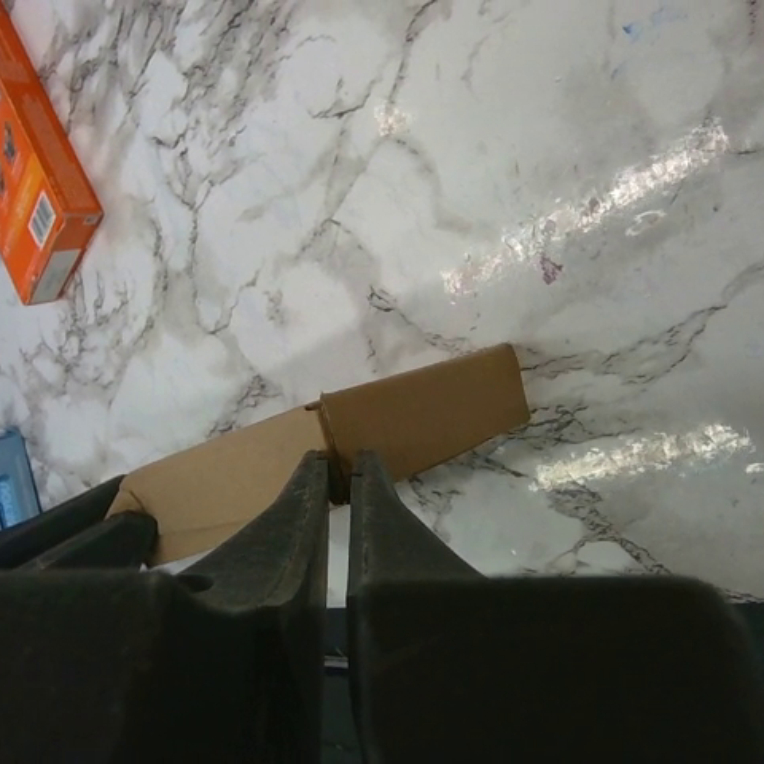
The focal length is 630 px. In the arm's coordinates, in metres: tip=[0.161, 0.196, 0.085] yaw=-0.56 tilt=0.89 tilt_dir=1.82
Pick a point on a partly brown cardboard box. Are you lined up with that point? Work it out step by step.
Partly brown cardboard box: at (425, 414)
Going straight down, the gripper lands at: (410, 437)
Error right in the picture ≈ 0.001 m
Error up in the picture ≈ 0.006 m
Picture right, in the arm's axes = (cos(yaw), sin(yaw)) = (cos(-0.56), sin(-0.56)) = (0.847, -0.531)
Picture up, in the arm's axes = (-sin(yaw), cos(yaw)) = (0.531, 0.847)
Move = error right × picture right + error up × picture up = 0.001 × (0.847, -0.531) + 0.006 × (0.531, 0.847) = (0.004, 0.005) m
New position = tip + move = (0.161, 0.196) + (0.004, 0.005) = (0.165, 0.201) m
Distance to move = √(0.004² + 0.005²) = 0.006 m
Lined up (within 0.02 m)? 0.006 < 0.02, so yes
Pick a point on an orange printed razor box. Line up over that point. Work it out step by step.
Orange printed razor box: at (37, 199)
Going straight down, the gripper lands at: (410, 437)
Error right in the picture ≈ -0.289 m
Error up in the picture ≈ 0.061 m
Picture right, in the arm's axes = (cos(yaw), sin(yaw)) = (cos(-0.56), sin(-0.56)) = (0.847, -0.531)
Picture up, in the arm's axes = (-sin(yaw), cos(yaw)) = (0.531, 0.847)
Move = error right × picture right + error up × picture up = -0.289 × (0.847, -0.531) + 0.061 × (0.531, 0.847) = (-0.212, 0.205) m
New position = tip + move = (0.161, 0.196) + (-0.212, 0.205) = (-0.051, 0.401) m
Distance to move = √((-0.212)² + 0.205²) = 0.295 m
Lined up before moving (within 0.02 m)? 0.295 ≥ 0.02, so no
